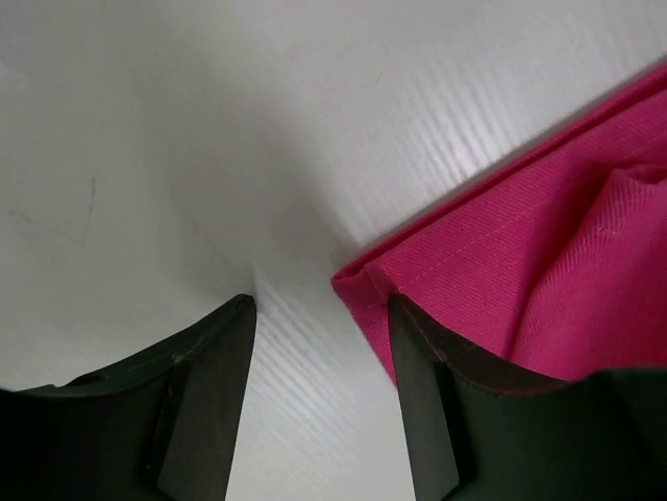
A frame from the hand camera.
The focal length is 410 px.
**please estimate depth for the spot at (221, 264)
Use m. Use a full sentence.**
Measured from the camera, the spot at (221, 264) is 0.143 metres away.

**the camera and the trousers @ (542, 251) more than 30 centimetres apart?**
no

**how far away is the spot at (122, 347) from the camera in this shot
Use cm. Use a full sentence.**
In camera coordinates, the spot at (122, 347) has a depth of 15.3 centimetres.

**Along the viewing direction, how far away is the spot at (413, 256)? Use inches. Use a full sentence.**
Measured from the camera, the spot at (413, 256) is 5.7 inches away.

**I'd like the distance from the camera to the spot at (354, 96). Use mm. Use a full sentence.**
The camera is separated from the spot at (354, 96) by 126 millimetres.

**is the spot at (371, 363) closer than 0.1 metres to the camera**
no

